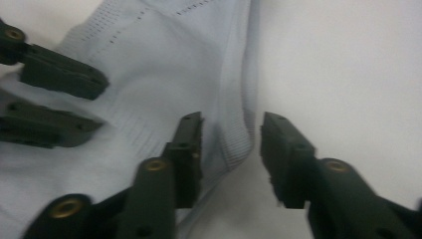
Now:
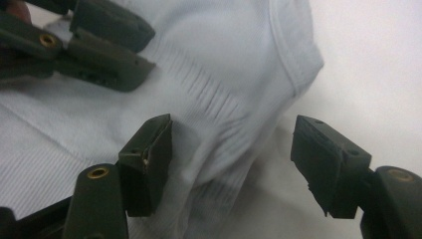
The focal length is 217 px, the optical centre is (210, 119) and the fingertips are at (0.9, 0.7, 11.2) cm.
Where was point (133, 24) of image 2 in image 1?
[85, 77]
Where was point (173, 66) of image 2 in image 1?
[127, 124]
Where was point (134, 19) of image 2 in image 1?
[87, 72]
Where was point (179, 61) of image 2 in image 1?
[133, 120]
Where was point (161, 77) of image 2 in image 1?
[113, 133]
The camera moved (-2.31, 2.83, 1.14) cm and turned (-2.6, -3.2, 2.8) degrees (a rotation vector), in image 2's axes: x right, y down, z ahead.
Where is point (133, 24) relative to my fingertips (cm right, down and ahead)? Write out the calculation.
Match in image 1: (85, 77)
Lens distortion: small
With the camera's turn undone = (85, 77) rotated by (2.6, 3.2, -2.8) degrees = (98, 74)
Shift in y = 74 - 24 = 50 px
Pixels from centre = 74 - 119 = -45 px
Depth = (focal length · move down - pixels from centre · move ahead) / shift = (217 · 2.83 - (-45) · 1.14) / 50 = (614.11 - (-51.3)) / 50 = 665.41 / 50 = 13.3 cm
Right of the camera = (x - centre x) · depth / focal length = (133 - 210) · 13.3 / 217 = -4.7 cm
Down from the camera = (y - centre y) · depth / focal length = (24 - 119) · 13.3 / 217 = -5.8 cm
Offset = (right, down, depth) - fingertips = (-4.7, -5.8, 13.3) - (0.9, 0.7, 11.2) = (-5.6, -6.5, 2.1) cm
Between the fingers? no
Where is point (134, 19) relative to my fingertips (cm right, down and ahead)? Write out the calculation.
Match in image 1: (87, 72)
Lens distortion: small
With the camera's turn undone = (87, 72) rotated by (2.6, 3.2, -2.8) degrees = (99, 69)
Shift in y = 69 - 19 = 50 px
Pixels from centre = 69 - 119 = -50 px
Depth = (focal length · move down - pixels from centre · move ahead) / shift = (217 · 2.83 - (-50) · 1.14) / 50 = (614.11 - (-57)) / 50 = 671.11 / 50 = 13.4 cm
Right of the camera = (x - centre x) · depth / focal length = (134 - 210) · 13.4 / 217 = -4.7 cm
Down from the camera = (y - centre y) · depth / focal length = (19 - 119) · 13.4 / 217 = -6.2 cm
Offset = (right, down, depth) - fingertips = (-4.7, -6.2, 13.4) - (0.9, 0.7, 11.2) = (-5.6, -6.9, 2.2) cm
Between the fingers? no
